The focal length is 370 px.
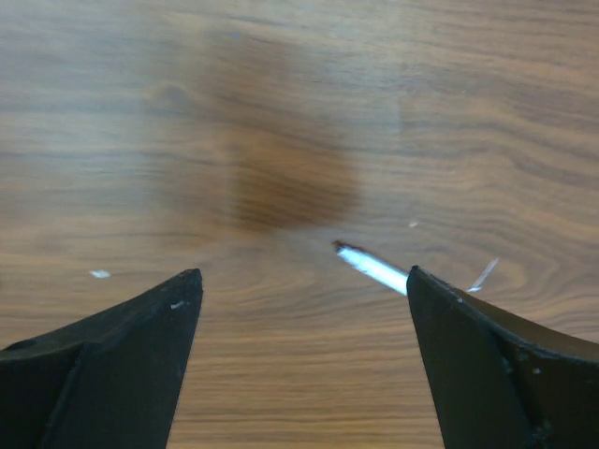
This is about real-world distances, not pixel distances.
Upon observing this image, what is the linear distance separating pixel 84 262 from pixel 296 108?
5.02 inches

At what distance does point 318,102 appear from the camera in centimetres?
16.3

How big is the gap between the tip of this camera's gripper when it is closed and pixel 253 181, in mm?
53

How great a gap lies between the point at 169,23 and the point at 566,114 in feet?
0.617

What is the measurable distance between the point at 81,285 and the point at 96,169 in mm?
64

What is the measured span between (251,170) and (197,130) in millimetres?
29

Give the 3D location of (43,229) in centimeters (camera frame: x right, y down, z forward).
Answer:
(-12.3, 0.0, 17.0)

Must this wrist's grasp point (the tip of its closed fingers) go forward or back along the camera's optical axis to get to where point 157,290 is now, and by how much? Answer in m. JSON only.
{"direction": "back", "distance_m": 0.035}

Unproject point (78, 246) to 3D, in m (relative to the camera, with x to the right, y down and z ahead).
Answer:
(-0.111, 0.008, 0.176)

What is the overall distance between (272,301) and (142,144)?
0.341 feet

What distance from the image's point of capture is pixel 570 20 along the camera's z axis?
0.530 ft

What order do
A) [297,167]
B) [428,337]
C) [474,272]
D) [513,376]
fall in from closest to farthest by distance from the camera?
[513,376]
[428,337]
[297,167]
[474,272]

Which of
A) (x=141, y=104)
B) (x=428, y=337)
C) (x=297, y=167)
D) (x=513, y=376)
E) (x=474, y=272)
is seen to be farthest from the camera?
(x=474, y=272)

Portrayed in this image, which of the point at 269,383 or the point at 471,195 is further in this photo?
the point at 269,383

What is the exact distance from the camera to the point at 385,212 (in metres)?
0.191

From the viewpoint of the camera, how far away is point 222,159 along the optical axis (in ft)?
0.550

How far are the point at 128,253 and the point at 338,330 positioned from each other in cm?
12.4

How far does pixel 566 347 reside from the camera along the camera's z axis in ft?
0.221

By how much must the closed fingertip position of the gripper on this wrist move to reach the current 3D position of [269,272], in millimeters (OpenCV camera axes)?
(-19, 5, 48)

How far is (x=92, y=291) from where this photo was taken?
0.188 metres

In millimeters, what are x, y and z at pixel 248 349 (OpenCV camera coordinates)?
(-35, 71, 218)

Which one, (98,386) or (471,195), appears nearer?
(98,386)

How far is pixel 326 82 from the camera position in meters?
0.159

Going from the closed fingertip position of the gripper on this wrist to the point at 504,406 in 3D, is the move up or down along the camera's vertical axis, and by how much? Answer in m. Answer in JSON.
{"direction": "down", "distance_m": 0.019}

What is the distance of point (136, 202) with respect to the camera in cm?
17.1

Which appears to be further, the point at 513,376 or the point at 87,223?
the point at 87,223

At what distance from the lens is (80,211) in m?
0.169
